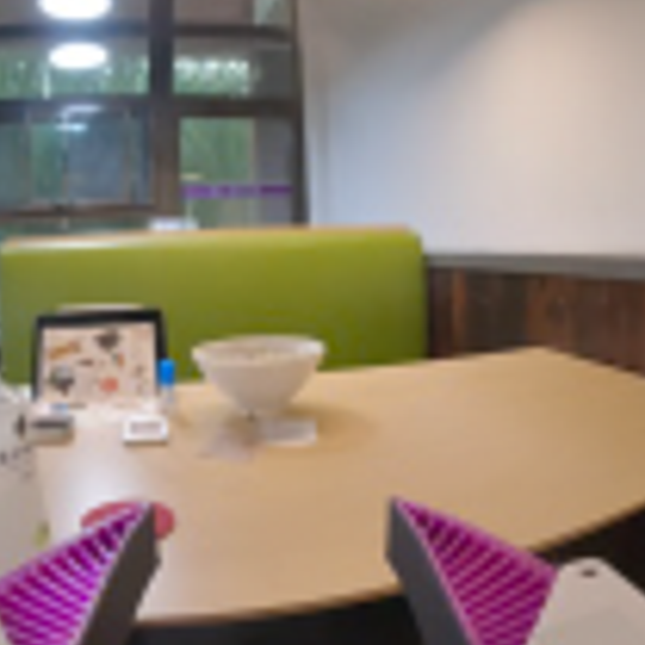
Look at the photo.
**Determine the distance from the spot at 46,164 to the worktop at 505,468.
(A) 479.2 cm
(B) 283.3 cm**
(B)

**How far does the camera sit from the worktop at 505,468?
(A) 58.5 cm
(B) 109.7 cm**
(A)

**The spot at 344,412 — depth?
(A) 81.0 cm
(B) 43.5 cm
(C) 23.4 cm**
(A)

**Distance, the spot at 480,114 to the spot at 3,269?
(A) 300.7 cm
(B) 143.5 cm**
(B)

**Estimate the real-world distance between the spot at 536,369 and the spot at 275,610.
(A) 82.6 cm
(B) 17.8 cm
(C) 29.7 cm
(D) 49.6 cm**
(A)

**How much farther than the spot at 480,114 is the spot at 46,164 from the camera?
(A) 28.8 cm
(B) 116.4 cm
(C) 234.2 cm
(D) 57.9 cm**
(B)

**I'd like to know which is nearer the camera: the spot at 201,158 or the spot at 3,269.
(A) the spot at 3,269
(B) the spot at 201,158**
(A)

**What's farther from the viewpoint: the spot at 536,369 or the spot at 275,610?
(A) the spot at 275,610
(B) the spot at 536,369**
(B)

